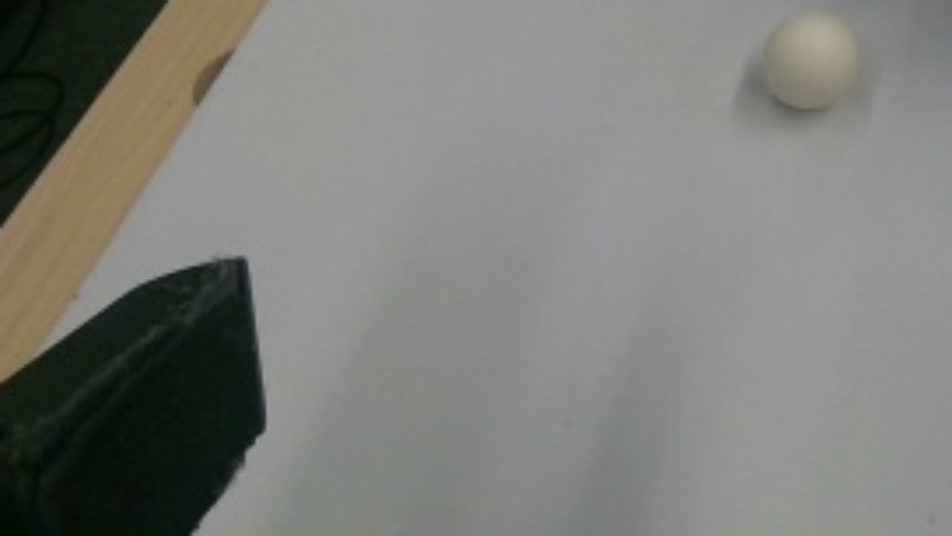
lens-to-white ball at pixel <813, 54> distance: 31 cm
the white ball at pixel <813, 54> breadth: 4 cm
